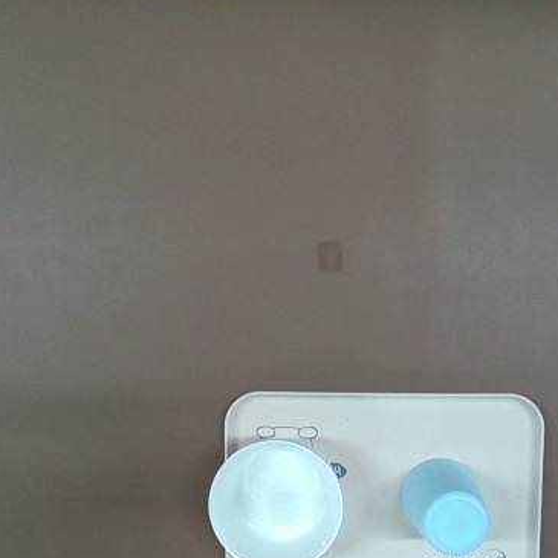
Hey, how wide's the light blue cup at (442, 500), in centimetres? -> 6.4
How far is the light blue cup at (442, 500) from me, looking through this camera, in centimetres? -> 49.5
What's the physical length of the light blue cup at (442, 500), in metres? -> 0.096
